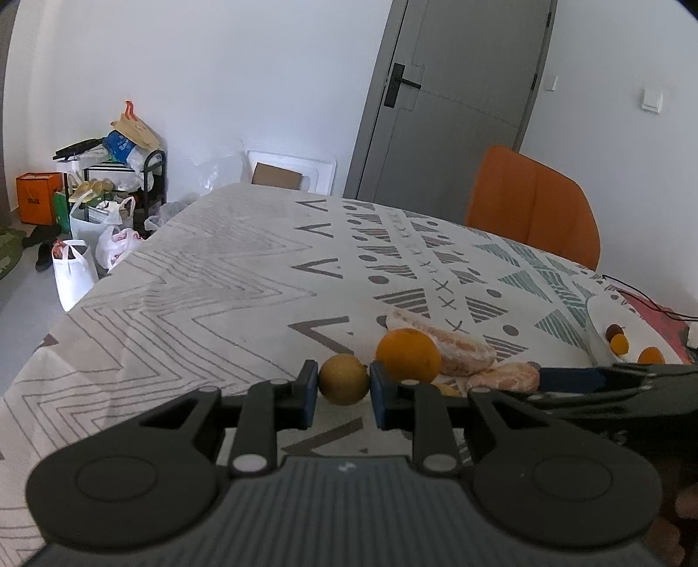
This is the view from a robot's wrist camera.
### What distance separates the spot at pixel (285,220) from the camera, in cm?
35.2

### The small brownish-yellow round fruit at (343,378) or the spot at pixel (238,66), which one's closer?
small brownish-yellow round fruit at (343,378)

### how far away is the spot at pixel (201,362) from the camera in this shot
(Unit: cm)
16.8

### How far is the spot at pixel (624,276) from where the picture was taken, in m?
0.805

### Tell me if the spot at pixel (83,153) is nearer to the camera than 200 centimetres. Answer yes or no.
Yes.

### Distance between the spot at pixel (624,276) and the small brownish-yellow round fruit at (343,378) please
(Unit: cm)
116.7

